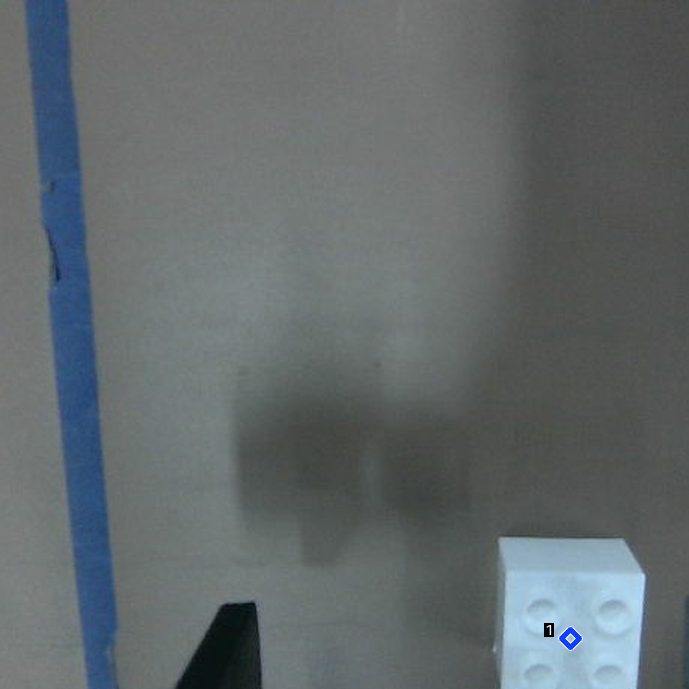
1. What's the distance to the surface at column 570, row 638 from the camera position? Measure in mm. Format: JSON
{"result_mm": 159}
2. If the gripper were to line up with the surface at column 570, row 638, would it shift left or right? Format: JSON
{"result": "right"}
